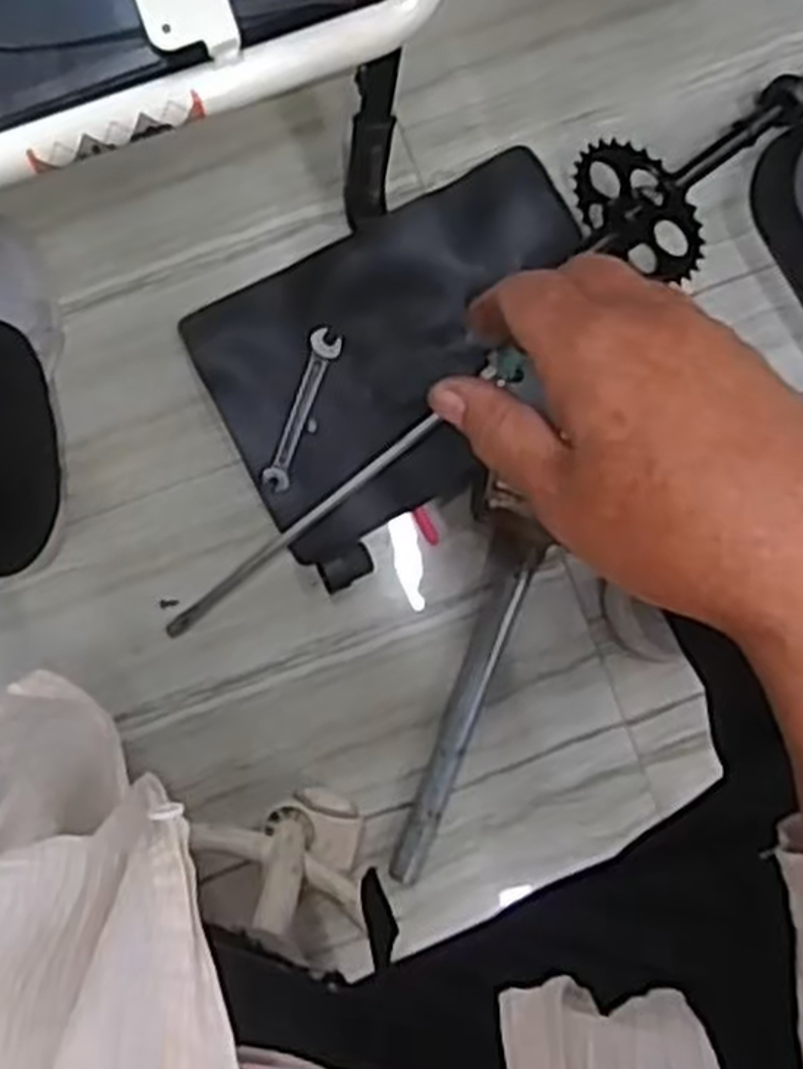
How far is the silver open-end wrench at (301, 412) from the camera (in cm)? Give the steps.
Opposite edges: (331, 329), (270, 498)
Real size across the line of sight ≈ 12.8 cm
Apparent size = √((331 − 270)² + (498 − 329)²) = 180 px
Focal length ≈ 1070 px
Distance = focal length × real size / apparent size = 1070 × 12.8 / 180 = 76.1 cm
